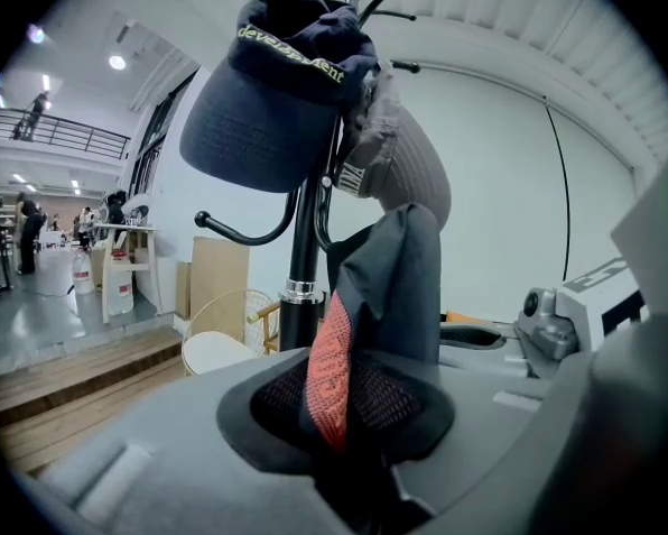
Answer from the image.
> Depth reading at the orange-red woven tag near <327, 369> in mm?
about 79 millimetres
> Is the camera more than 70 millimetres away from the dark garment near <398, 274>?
yes
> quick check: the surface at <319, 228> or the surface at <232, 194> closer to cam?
the surface at <319, 228>
